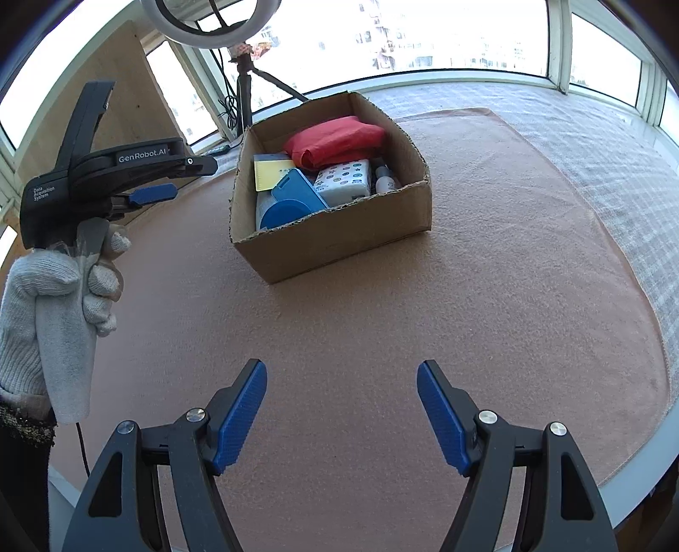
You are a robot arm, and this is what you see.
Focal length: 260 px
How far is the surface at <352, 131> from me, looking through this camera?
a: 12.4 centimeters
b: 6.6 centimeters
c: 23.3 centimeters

c

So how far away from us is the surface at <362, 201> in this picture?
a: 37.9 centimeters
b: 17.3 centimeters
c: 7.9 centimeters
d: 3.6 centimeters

b

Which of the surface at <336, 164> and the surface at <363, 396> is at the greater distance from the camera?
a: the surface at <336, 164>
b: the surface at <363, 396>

a

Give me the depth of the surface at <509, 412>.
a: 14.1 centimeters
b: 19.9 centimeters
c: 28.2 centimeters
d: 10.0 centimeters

a

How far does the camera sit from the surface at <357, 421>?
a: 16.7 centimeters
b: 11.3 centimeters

a

